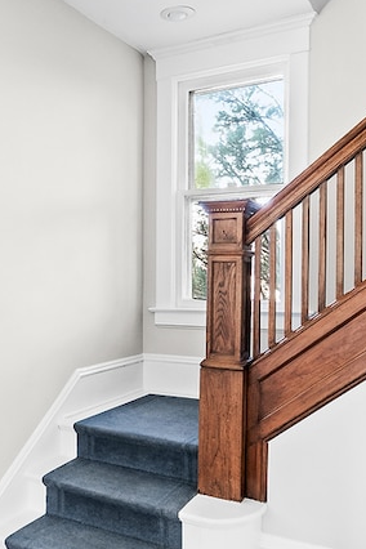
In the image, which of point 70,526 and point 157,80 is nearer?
point 70,526

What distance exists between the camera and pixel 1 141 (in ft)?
9.38

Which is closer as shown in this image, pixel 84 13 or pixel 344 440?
pixel 344 440

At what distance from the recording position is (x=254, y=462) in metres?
2.74

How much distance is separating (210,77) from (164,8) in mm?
682

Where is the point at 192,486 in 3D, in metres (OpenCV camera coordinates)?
(0.04, 1.00, 2.95)

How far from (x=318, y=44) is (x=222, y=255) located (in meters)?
1.64

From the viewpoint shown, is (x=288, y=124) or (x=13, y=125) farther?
(x=288, y=124)

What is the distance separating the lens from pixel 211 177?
161 inches

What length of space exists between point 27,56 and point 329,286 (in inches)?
78.9

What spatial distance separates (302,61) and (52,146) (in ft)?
5.08

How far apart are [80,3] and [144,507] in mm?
2591

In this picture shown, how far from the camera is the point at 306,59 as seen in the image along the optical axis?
374 cm

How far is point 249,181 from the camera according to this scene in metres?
3.98

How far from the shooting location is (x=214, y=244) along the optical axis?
2755mm

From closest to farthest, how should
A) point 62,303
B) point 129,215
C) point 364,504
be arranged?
1. point 364,504
2. point 62,303
3. point 129,215

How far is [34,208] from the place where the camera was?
3.09 meters

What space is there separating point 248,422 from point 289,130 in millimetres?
1849

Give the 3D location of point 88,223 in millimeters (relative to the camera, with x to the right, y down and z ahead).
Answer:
(-558, -295, 3595)

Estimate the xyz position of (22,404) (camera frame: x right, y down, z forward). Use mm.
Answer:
(-799, 643, 3005)

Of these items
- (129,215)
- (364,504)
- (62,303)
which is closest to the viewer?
(364,504)

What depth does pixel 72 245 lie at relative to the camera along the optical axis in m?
3.44

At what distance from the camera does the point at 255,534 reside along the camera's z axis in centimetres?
266
